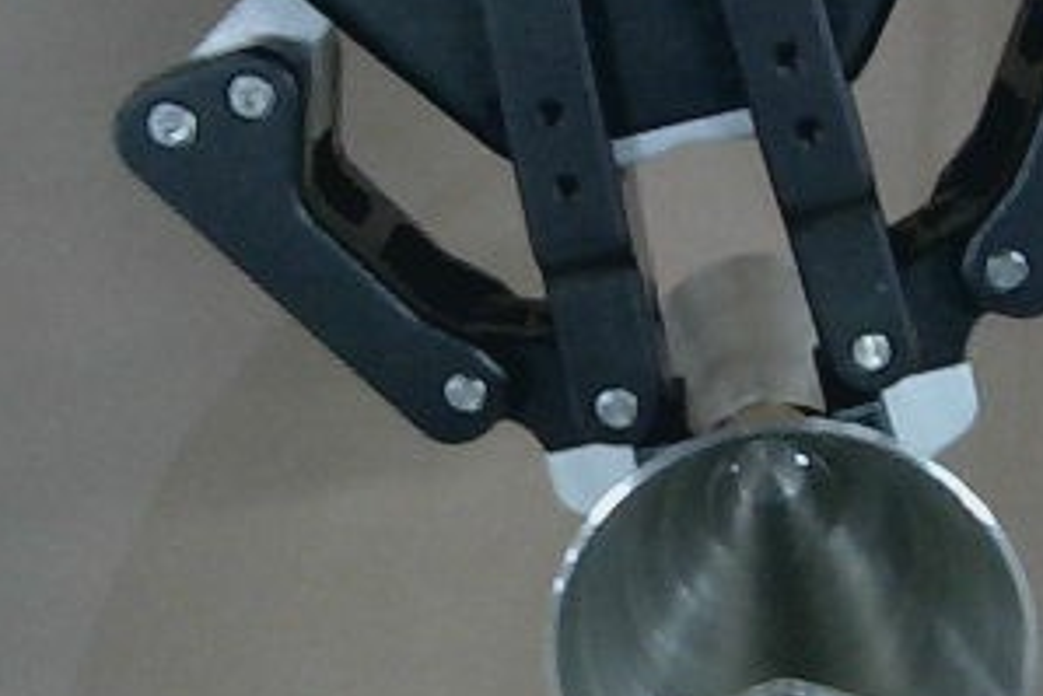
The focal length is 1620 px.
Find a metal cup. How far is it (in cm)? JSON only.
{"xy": [764, 554], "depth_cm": 18.3}
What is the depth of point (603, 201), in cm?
17.8
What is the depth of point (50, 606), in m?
0.353
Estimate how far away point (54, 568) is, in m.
0.354
